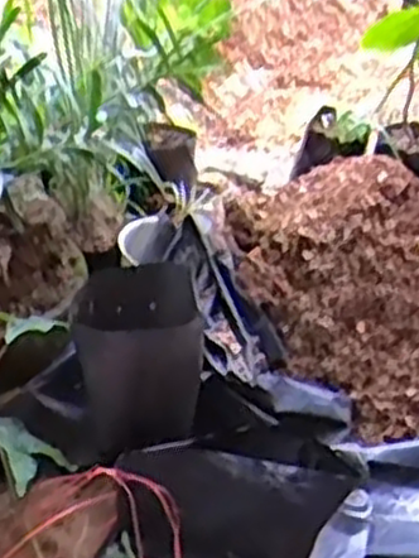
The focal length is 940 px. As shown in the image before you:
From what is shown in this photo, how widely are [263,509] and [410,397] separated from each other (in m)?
0.32

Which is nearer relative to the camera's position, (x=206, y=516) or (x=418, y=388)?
(x=206, y=516)

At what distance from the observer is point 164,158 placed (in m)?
1.38

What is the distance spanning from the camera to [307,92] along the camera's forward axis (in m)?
1.95

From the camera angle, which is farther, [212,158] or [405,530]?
[212,158]

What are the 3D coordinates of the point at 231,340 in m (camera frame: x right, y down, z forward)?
(0.023, 0.066, 1.013)

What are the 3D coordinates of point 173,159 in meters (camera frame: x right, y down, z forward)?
(-0.053, -0.171, 1.376)

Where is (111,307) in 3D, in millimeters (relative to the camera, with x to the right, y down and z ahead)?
(-103, 30, 988)

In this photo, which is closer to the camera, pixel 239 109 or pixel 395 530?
pixel 395 530

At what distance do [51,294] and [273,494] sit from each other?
35.6cm

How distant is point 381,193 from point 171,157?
36.6 centimetres

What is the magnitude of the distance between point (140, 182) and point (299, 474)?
58.6 centimetres

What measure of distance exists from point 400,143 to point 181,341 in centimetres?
69.9

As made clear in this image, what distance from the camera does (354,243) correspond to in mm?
1101

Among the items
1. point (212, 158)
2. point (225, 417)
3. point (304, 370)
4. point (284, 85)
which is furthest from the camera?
point (284, 85)

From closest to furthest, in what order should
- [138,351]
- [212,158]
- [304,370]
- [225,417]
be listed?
[138,351], [225,417], [304,370], [212,158]

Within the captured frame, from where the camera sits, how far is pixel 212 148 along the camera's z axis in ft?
5.95

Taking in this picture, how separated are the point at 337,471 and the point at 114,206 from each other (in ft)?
1.60

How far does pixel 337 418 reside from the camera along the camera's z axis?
3.428 feet

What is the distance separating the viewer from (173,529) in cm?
82.8

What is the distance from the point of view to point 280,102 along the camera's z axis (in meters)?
1.92

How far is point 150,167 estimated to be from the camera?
1.25m

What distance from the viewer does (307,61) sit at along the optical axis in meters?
2.03
